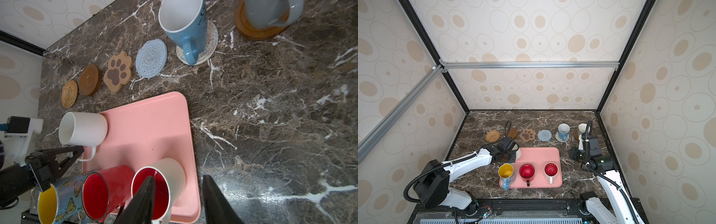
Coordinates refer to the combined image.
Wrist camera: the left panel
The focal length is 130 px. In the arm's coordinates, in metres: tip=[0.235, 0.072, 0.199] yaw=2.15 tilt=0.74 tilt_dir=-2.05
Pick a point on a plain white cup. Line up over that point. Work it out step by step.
Plain white cup: at (83, 129)
Spot straight below the gripper: (214, 149)
Offset right in the image ≈ -0.320 m
Offset up in the image ≈ 0.046 m
Image right, in the arm's axes = (cos(yaw), sin(yaw)) = (cos(2.15), sin(2.15)) = (-0.547, 0.837)
Image up, in the arm's axes = (-sin(yaw), cos(yaw)) = (-0.837, -0.547)
Move = offset right × image right + offset up × image up = -0.320 × (-0.547, 0.837) + 0.046 × (-0.837, -0.547) = (0.137, -0.293) m
Goal = tip + move = (0.235, 0.072) + (0.137, -0.293) = (0.372, -0.221) m
Distance to move = √(0.137² + (-0.293)²) = 0.323 m
Lined up before the move (within 0.02 m)? 0.323 ≥ 0.02, so no
